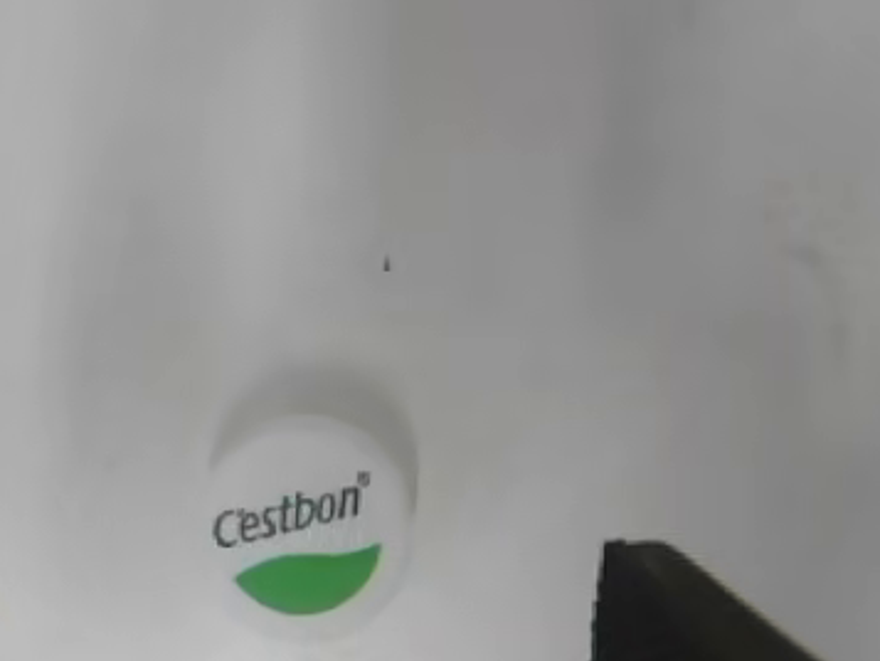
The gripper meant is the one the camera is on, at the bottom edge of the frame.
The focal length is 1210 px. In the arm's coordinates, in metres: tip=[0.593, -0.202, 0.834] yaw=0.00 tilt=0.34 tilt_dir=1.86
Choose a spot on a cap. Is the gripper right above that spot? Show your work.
Cap: at (311, 521)
Going straight down, the gripper lands at: (312, 532)
Gap right in the picture: about 0.000 m
Gap up in the picture: about 0.002 m
Picture right, in the arm's axes = (cos(yaw), sin(yaw)) = (cos(0.00), sin(0.00)) = (1.000, 0.000)
Picture up, in the arm's axes = (-sin(yaw), cos(yaw)) = (0.000, 1.000)
Move = gap right * picture right + gap up * picture up = 0.000 * (1.000, 0.000) + 0.002 * (0.000, 1.000) = (0.000, 0.002) m
Target = tip + move = (0.593, -0.202) + (0.000, 0.002) = (0.593, -0.200) m
Distance to move = sqrt(0.000^2 + 0.002^2) = 0.002 m
Lined up (within 0.02 m)? 0.002 < 0.02, so yes
